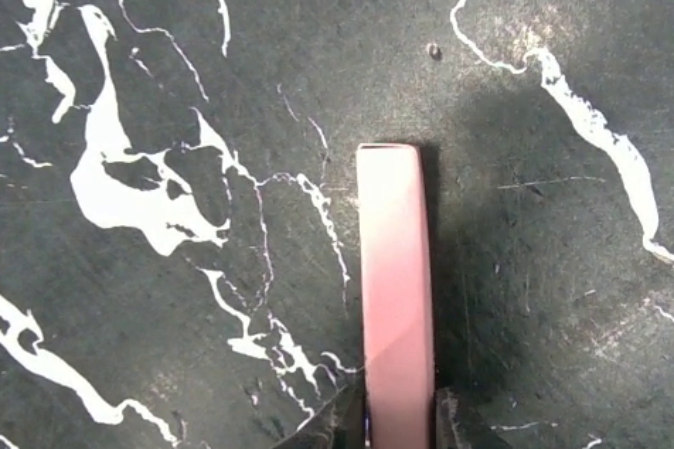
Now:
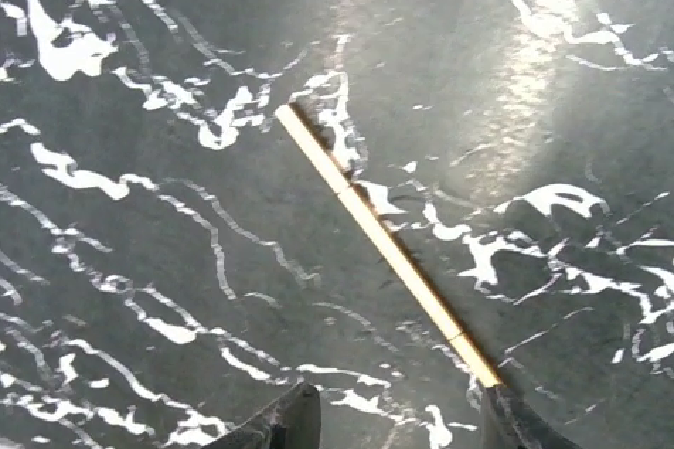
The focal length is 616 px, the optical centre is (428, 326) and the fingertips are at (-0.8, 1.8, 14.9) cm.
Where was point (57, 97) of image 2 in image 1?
[66, 237]
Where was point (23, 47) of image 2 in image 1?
[48, 138]
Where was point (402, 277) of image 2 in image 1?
out of view
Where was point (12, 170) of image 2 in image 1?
out of view
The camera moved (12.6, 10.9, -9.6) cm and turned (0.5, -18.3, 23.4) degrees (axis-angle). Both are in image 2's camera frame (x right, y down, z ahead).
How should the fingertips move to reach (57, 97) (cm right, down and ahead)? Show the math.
Same point in image 1: (66, 237)
Lens distortion: small
With the camera's turn undone = (66, 237) rotated by (-0.5, 18.3, -23.4) degrees = (288, 349)
Disparity in y = 349 - 97 = 252 px
Pixels from centre = 349 - 326 = 23 px
Depth = (focal length · move down - pixels from centre · move ahead) / disparity = (616 · 10.9 - 23 · (-9.6)) / 252 = (6714.4 - (-220.8)) / 252 = 6935.2 / 252 = 27.5 cm
Right of the camera ≈ -16.8 cm
Down from the camera ≈ -10.4 cm
From the fingertips = (right, down, depth) - fingertips = (-16.8, -10.4, 27.5) - (-0.8, 1.8, 14.9) = (-16.0, -12.2, 12.6) cm
If I closed now, would that point be between the fingertips? no
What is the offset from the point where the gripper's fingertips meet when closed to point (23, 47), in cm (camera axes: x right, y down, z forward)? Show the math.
Same point in image 1: (48, 138)
Lens distortion: small
With the camera's turn undone = (48, 138) rotated by (-0.5, 18.3, -23.4) degrees = (243, 276)
Disparity in y = 276 - 47 = 229 px
Pixels from centre = 276 - 326 = -50 px
Depth = (focal length · move down - pixels from centre · move ahead) / disparity = (616 · 10.9 - (-50) · (-9.6)) / 229 = (6714.4 - 480) / 229 = 6234.4 / 229 = 27.2 cm
Right of the camera ≈ -18.2 cm
Down from the camera ≈ -12.5 cm
From the fingertips = (right, down, depth) - fingertips = (-18.2, -12.5, 27.2) - (-0.8, 1.8, 14.9) = (-17.4, -14.3, 12.3) cm
If I closed now, would that point be between the fingertips? no
